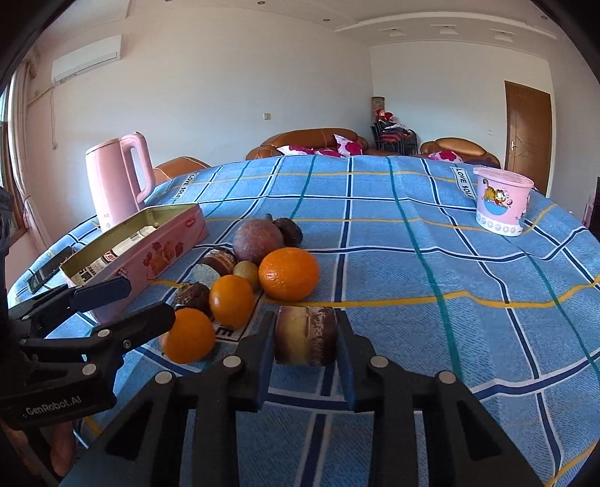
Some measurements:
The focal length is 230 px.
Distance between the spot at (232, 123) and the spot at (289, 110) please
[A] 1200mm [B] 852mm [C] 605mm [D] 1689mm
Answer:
B
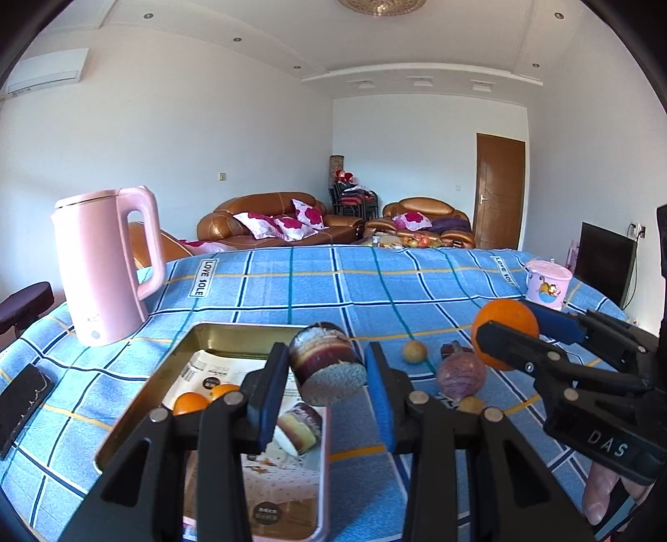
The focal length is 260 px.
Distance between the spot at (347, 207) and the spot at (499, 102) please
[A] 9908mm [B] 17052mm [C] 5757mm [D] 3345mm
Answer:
D
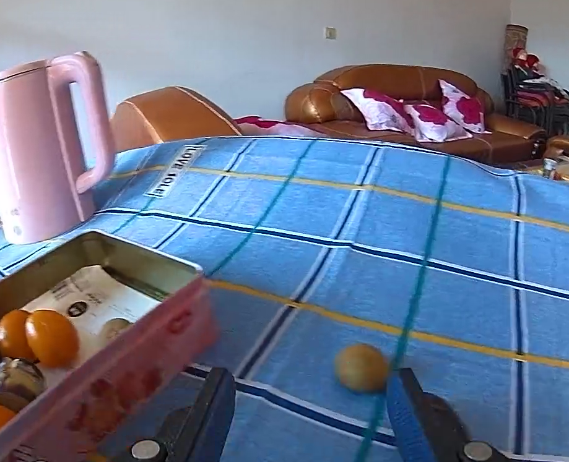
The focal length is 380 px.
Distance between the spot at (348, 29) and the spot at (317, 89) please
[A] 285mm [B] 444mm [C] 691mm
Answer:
C
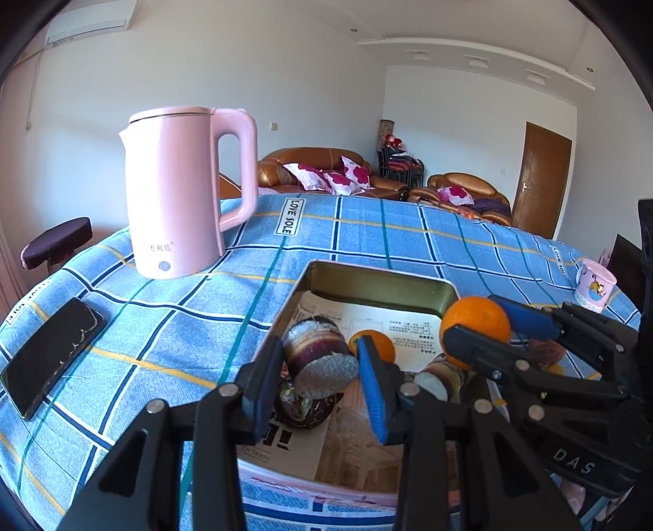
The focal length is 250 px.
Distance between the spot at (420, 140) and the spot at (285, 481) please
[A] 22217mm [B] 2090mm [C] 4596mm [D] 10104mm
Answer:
C
